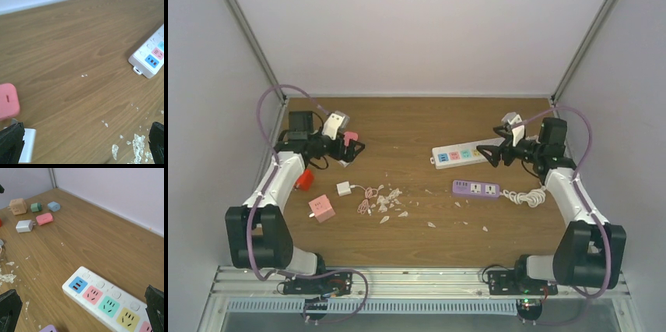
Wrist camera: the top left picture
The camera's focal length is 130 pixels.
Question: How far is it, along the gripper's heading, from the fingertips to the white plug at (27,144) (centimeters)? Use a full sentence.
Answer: The axial distance from the jaws to the white plug at (27,144) is 7.9 cm.

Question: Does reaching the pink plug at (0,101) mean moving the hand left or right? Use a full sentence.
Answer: To grasp the pink plug at (0,101), the jaws have to slide left.

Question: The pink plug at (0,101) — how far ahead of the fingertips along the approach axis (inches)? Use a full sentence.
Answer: The fingertips would come level with the pink plug at (0,101) after a forward move of 5.2 in.

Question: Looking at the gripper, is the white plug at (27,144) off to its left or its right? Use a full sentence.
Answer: From the hand's current position, the white plug at (27,144) is to the left.

